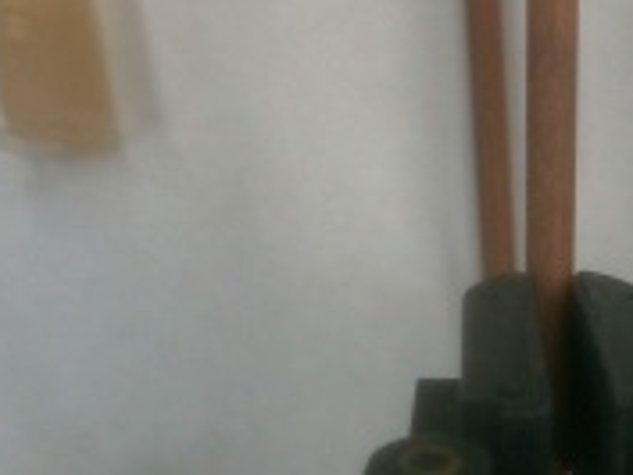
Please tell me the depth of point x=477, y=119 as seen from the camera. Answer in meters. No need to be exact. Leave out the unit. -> 0.15
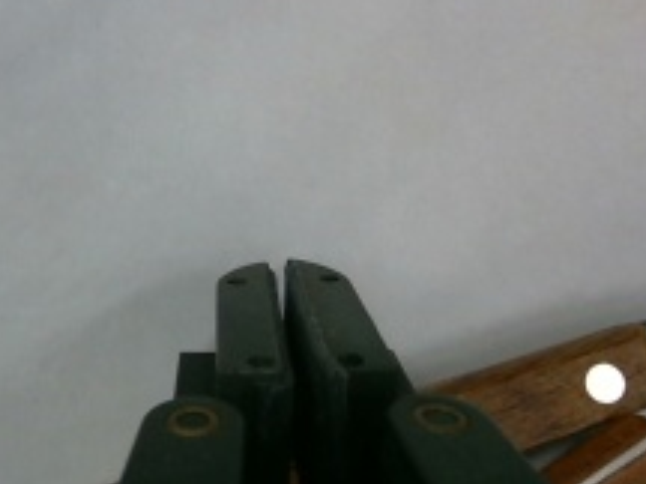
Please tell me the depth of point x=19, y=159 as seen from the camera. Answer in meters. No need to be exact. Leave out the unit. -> 0.11
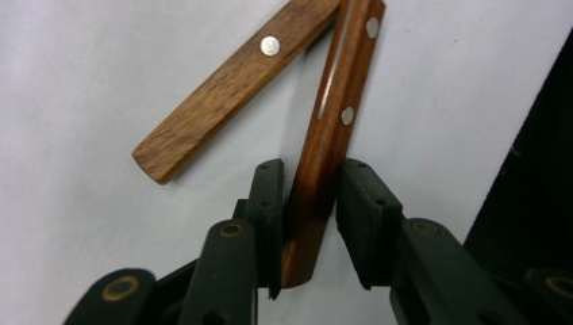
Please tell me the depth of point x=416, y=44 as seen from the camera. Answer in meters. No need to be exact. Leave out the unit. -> 0.10
